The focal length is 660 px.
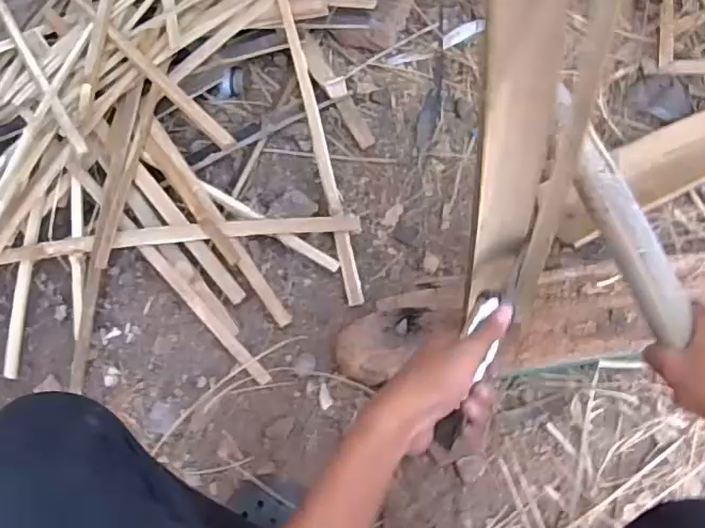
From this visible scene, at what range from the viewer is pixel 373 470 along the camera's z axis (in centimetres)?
41.8

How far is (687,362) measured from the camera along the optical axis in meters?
0.488

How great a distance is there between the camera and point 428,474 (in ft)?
2.356

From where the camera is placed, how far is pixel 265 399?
2.502 feet

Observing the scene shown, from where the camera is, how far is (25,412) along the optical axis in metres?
0.324

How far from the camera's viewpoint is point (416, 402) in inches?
17.73

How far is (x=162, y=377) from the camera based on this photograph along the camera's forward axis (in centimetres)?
77.8

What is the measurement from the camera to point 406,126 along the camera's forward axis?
876mm

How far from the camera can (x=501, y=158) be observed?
443 millimetres

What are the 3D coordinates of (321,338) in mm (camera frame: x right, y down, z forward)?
(-37, 90, 786)
